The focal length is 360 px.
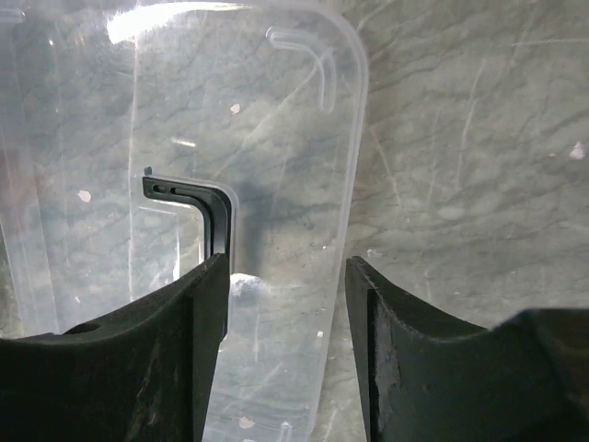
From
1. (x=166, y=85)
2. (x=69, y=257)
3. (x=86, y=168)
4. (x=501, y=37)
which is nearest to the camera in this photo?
(x=501, y=37)

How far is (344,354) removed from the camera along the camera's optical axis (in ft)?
0.60

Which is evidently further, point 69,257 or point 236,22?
point 69,257

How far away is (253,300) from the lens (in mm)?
186

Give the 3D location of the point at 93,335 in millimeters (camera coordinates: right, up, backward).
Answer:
(-39, -22, -68)

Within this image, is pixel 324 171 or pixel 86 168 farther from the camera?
pixel 86 168

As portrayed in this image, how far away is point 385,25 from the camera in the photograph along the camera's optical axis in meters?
0.13

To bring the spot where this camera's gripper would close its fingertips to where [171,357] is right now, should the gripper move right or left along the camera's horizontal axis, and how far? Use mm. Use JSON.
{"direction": "left", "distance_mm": 28}

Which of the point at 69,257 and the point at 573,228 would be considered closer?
the point at 573,228

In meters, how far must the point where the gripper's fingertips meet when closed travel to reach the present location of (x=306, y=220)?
0.02

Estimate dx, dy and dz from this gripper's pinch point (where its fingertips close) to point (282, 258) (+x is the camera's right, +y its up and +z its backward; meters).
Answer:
(-0.006, -0.002, -0.025)

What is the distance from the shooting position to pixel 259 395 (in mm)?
207

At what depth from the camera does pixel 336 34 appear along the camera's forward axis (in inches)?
5.41

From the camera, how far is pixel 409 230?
156mm

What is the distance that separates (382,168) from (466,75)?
0.150 ft

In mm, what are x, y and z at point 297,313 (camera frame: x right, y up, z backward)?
(-2, -48, -183)

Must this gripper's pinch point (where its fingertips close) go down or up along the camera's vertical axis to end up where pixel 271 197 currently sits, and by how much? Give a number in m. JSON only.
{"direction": "up", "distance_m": 0.026}

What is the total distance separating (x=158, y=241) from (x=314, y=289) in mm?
84

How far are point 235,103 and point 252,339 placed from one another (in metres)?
0.12

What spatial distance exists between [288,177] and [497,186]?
0.09 m

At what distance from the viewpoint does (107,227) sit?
19.1 centimetres

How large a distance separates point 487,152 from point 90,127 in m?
0.18

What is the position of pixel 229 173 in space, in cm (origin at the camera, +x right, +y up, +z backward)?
(-3.3, 2.0, -16.6)

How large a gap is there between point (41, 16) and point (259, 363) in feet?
0.65

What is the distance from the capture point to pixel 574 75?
125 mm

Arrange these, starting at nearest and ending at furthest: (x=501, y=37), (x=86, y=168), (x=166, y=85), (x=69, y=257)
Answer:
(x=501, y=37)
(x=166, y=85)
(x=86, y=168)
(x=69, y=257)

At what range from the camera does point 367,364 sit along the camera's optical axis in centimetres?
10.4
